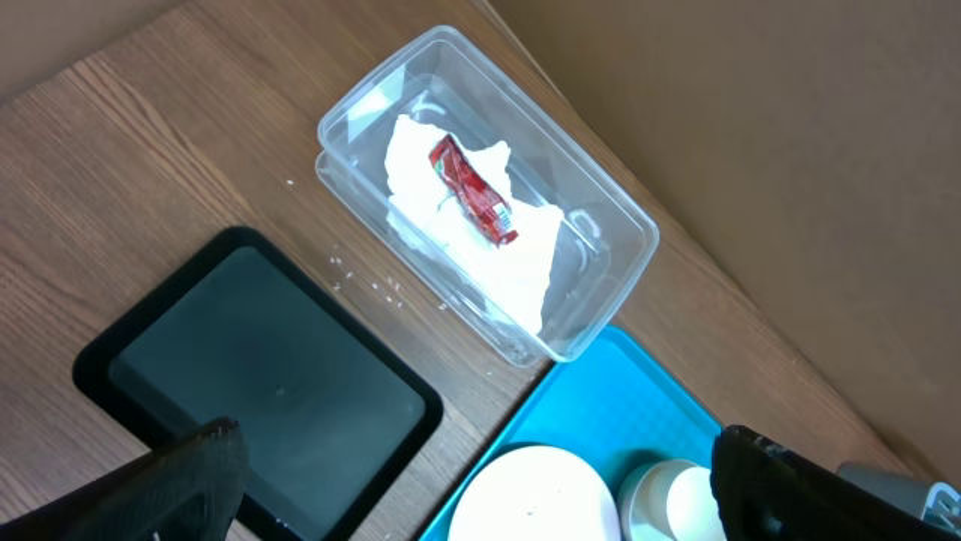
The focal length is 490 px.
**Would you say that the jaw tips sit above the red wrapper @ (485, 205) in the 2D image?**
No.

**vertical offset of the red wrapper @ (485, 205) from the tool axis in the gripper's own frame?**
You'd move 3.8 in down.

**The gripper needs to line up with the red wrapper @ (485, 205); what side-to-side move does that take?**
It comes to 0.1 in right.

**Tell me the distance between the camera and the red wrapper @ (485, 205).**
20.9 in or so.

